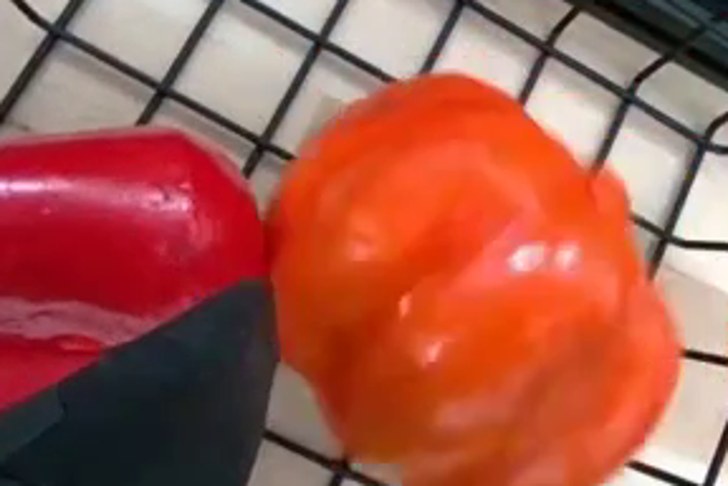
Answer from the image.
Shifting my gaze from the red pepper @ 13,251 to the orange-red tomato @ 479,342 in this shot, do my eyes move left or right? right
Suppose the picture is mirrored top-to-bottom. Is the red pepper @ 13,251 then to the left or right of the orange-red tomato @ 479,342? left
